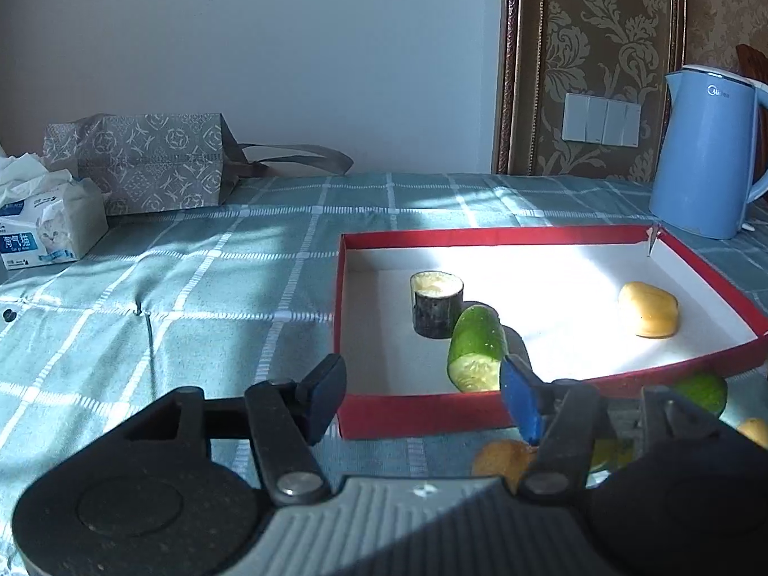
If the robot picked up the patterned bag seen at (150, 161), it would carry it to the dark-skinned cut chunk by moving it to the right in the frame.
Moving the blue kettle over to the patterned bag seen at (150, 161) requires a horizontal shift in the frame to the left.
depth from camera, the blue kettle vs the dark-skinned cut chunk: farther
